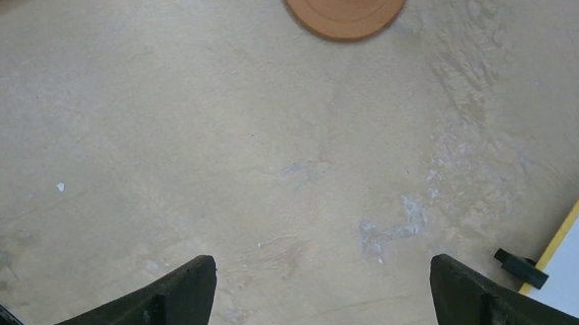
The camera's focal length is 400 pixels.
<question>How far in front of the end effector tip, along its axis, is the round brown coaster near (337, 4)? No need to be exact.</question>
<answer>19 cm</answer>
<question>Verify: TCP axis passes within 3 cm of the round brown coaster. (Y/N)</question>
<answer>Y</answer>
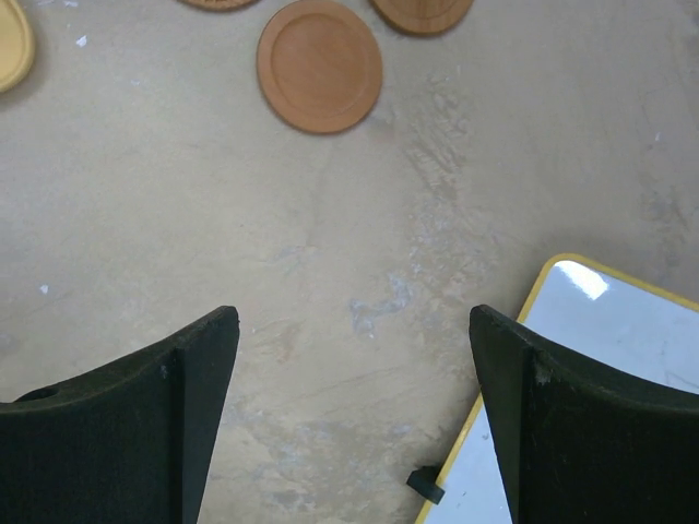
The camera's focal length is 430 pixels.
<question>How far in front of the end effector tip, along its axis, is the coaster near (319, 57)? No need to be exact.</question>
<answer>22 cm</answer>
